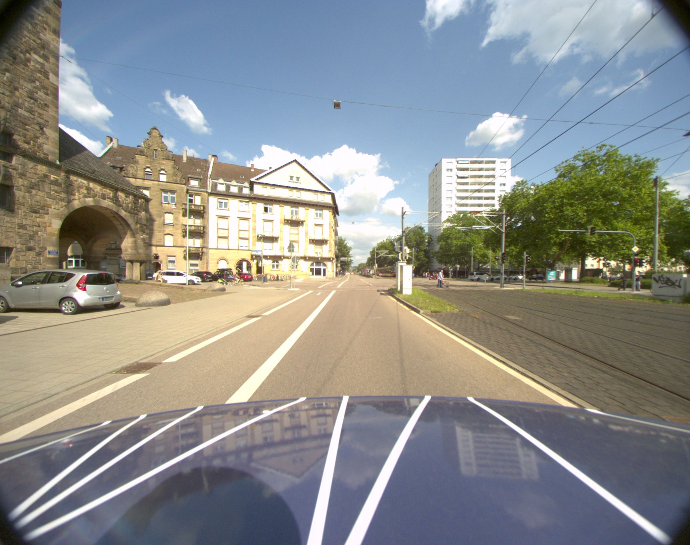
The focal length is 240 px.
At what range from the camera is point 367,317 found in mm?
9082

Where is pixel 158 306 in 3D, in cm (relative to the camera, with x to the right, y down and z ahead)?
(-834, 138, 1078)

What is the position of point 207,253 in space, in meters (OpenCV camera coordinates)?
(-24.40, -3.87, 42.47)

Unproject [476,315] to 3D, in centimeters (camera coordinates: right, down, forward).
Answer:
(463, 144, 864)

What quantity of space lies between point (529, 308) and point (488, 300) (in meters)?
2.89

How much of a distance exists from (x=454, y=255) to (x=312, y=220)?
161ft

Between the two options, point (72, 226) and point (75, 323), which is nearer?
point (75, 323)

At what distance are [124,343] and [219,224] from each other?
42490 millimetres

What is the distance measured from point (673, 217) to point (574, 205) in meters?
28.6

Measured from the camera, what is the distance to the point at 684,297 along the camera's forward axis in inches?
449

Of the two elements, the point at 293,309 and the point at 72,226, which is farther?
the point at 72,226

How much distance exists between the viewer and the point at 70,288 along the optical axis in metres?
8.40

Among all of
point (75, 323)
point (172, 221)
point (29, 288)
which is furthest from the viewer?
point (172, 221)

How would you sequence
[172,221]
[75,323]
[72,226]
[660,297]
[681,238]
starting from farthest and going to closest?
[681,238]
[172,221]
[72,226]
[660,297]
[75,323]

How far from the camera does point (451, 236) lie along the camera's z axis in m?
73.9

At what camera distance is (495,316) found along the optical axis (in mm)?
8735

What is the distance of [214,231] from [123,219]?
28.8m

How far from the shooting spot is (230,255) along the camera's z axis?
4392cm

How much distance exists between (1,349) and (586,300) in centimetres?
2327

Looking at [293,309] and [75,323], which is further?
[293,309]

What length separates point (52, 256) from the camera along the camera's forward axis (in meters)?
12.1

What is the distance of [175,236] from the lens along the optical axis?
4054 cm

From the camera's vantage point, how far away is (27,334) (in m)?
6.53
